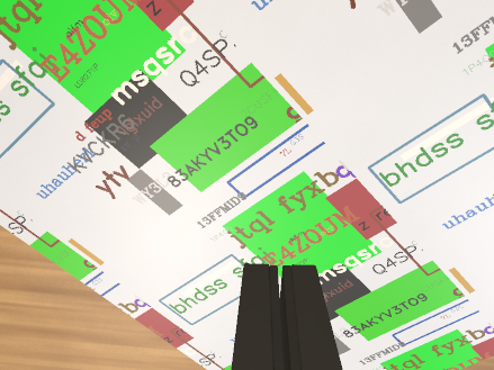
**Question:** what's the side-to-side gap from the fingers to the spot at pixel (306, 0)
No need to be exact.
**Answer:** 0.01 meters right.

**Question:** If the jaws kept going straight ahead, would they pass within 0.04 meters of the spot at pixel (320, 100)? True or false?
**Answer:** True.

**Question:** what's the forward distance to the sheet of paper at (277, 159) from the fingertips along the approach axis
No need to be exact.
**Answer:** Roughly 0.07 meters.

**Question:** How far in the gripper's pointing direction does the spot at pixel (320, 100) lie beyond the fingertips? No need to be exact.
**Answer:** Roughly 0.07 meters.

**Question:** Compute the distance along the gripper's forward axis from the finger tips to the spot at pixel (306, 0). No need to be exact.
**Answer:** Roughly 0.07 meters.

